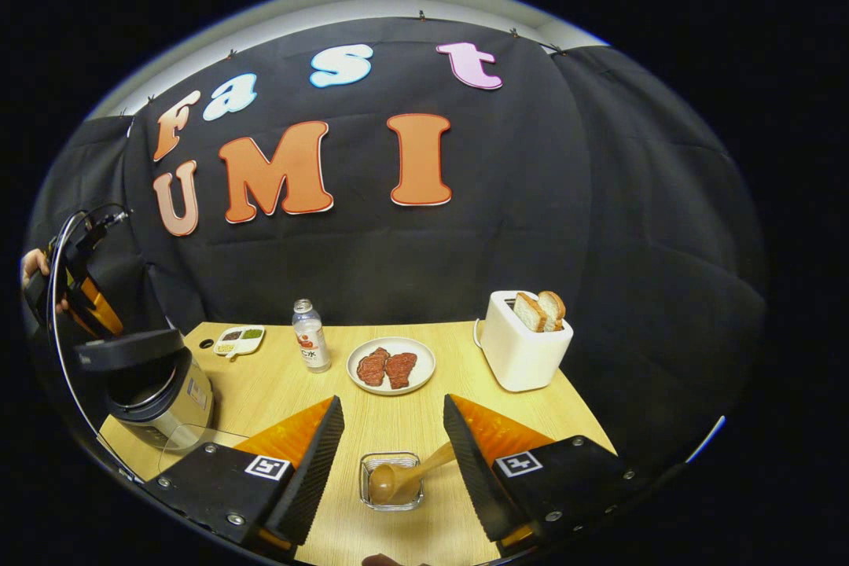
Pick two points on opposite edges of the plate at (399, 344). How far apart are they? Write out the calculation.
Real size ≈ 19.0 cm
Opposite edges: (346, 365), (435, 365)
Size in the image = 435 − 346 = 89 px
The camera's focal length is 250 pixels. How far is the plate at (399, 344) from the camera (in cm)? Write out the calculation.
Distance from the camera = focal length × real size / size in the image = 250 × 19.0 / 89 = 53.4 cm
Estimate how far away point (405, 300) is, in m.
0.701
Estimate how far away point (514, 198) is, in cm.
56.4
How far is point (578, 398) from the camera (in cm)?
34.0
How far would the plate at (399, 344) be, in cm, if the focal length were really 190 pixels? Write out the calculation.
Distance from the camera = focal length × real size / size in the image = 190 × 19.0 / 89 = 40.6 cm
